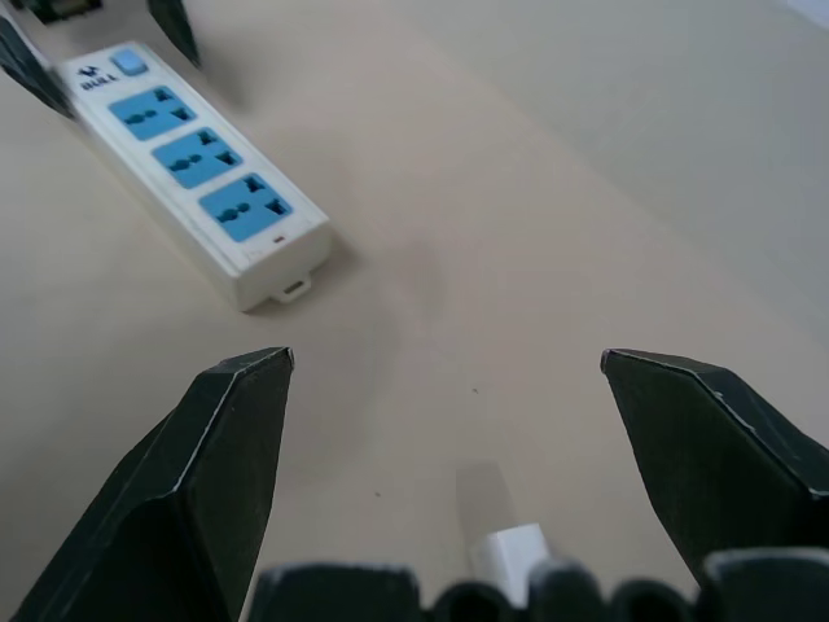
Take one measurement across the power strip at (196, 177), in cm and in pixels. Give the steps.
Real size ≈ 18.2 cm
Endpoints: (76, 57), (307, 288)
Size in pixels = √((307 - 76)² + (288 - 57)²) = 327 px
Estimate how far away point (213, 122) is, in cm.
27.2
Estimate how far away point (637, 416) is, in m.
0.091
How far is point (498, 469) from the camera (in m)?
0.226
